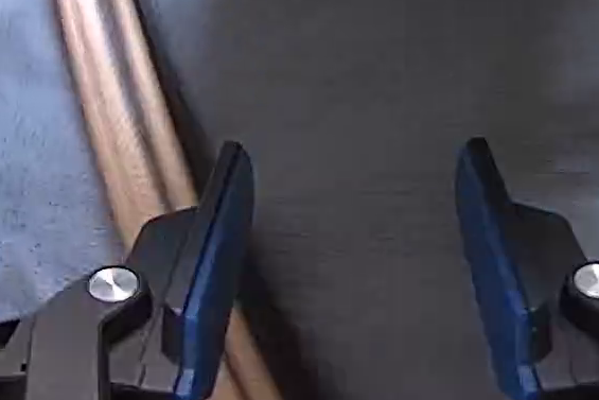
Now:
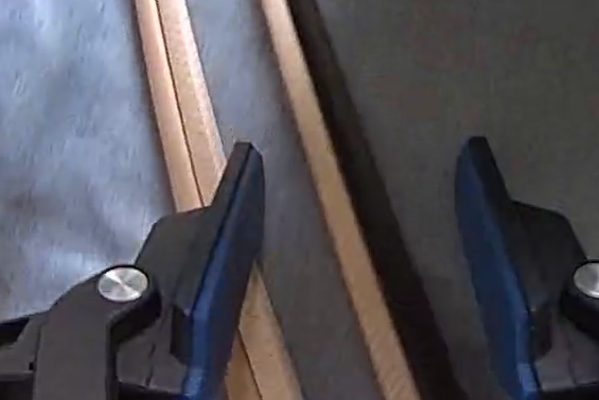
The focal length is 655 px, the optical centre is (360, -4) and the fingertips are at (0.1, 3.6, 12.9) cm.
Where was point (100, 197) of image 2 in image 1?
[35, 281]
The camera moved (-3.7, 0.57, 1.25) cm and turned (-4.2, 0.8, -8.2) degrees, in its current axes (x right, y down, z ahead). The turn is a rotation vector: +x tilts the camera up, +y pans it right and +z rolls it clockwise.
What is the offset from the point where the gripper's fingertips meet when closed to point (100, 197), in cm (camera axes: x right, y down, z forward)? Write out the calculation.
Same point in image 1: (35, 281)
Lens distortion: too large to triangulate
Estimated depth ≈ 13.0 cm
Right of the camera ≈ -5.7 cm
Down from the camera ≈ 4.4 cm
Offset = (right, down, depth) - fingertips = (-5.7, 4.4, 13.0) - (0.1, 3.6, 12.9) = (-5.8, 0.8, 0.1) cm
Is that point where the fingertips would close? no
